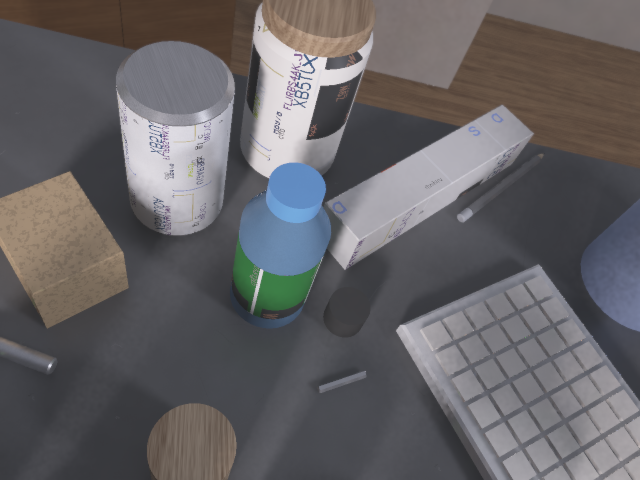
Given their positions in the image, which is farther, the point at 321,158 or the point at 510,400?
the point at 321,158

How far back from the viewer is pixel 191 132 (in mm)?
336

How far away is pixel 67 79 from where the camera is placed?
0.483 meters

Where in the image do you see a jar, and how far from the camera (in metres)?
(303, 80), 0.375 metres

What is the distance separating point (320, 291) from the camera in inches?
16.78

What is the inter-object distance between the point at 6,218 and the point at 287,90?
0.186 meters

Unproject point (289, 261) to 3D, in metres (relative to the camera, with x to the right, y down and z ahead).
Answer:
(-0.017, 0.012, 0.330)

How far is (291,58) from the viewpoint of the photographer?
1.200 ft

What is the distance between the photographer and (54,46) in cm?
49.8

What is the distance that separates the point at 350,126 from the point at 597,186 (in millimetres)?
227

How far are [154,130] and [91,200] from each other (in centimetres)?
12.4

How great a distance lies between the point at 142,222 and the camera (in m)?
0.421

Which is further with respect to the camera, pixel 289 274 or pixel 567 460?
pixel 567 460

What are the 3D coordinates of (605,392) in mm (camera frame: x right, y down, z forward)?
(193, 103, 409)

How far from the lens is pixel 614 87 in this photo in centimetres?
212.0

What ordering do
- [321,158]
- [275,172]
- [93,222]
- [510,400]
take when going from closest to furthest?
1. [275,172]
2. [93,222]
3. [510,400]
4. [321,158]

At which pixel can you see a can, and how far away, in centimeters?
(175, 134), 33.4 centimeters

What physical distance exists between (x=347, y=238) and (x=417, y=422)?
129 mm

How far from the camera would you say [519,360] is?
409 millimetres
